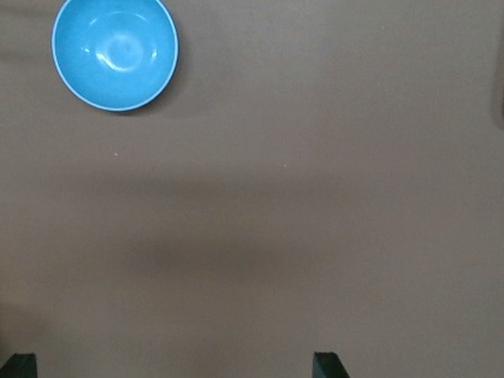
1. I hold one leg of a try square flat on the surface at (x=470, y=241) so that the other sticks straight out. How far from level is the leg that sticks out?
90 degrees
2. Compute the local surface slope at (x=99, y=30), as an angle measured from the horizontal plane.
25 degrees
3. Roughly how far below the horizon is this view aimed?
77 degrees
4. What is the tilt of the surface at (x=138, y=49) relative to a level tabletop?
5 degrees
